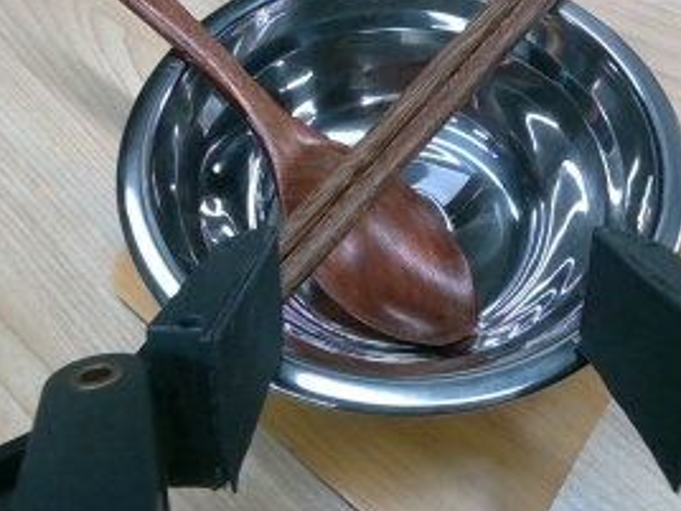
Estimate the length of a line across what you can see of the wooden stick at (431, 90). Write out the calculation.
Physical size ≈ 1.3 cm
Edges: (417, 78), (454, 112)
Size in pixels = √((454 − 417)² + (112 − 78)²) = 50 px
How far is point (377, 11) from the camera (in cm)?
17.0
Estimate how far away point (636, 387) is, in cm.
8.3
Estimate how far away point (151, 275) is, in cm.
11.4
